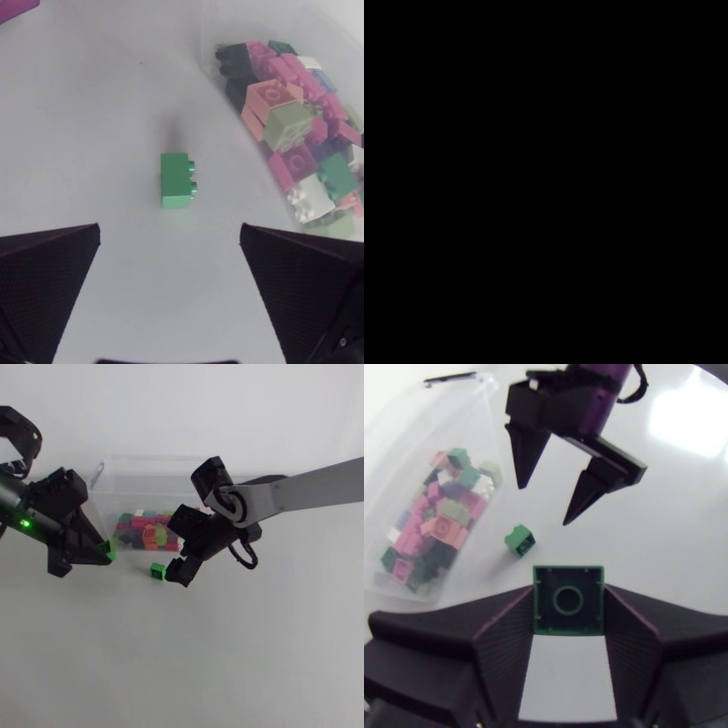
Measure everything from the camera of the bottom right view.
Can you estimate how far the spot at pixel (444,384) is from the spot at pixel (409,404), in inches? roughly 3.2 inches
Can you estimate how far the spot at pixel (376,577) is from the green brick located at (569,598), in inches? roughly 7.4 inches
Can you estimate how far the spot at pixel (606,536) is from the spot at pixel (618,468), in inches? roughly 5.3 inches
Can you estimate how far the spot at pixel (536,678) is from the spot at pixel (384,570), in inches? roughly 7.9 inches
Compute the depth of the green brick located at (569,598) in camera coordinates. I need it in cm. roughly 10.3 centimeters
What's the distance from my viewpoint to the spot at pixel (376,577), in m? roughly 0.175 meters
